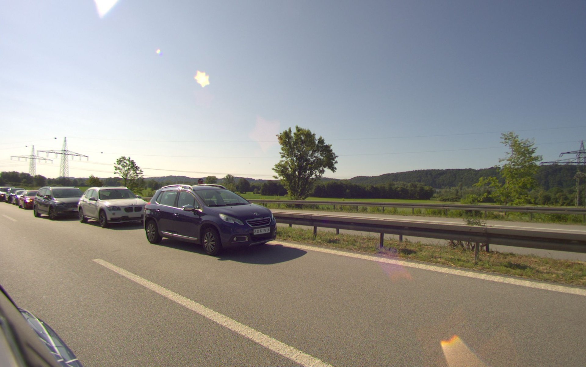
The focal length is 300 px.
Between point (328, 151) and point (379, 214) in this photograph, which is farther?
point (328, 151)

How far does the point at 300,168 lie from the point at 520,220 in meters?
19.5

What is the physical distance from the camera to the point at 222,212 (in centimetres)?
649

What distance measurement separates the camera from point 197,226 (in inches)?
269

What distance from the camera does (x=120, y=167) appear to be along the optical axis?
63836mm

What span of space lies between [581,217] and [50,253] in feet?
77.6

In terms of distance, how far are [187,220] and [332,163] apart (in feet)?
86.3

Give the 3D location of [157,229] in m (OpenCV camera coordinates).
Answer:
(-3.44, 1.20, 8.01)

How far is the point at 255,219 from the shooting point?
675cm

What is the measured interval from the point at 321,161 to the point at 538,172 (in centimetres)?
1763

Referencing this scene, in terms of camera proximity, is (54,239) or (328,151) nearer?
(54,239)

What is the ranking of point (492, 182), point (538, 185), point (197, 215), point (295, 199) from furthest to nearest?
point (295, 199), point (492, 182), point (538, 185), point (197, 215)

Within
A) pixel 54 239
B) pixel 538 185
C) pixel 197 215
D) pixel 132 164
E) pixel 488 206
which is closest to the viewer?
pixel 197 215

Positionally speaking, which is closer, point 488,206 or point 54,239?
point 54,239

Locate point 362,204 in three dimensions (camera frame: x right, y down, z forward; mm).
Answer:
(5267, 1525, 21792)

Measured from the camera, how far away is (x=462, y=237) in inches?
226

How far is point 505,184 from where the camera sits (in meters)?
19.7

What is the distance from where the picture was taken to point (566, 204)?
16753 millimetres

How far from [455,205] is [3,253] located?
64.3 feet

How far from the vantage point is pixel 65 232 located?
1066 centimetres

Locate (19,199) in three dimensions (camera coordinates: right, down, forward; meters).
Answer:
(-21.79, 1.35, 24.68)

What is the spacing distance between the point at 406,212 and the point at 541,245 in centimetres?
1856

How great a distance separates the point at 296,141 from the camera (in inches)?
1225
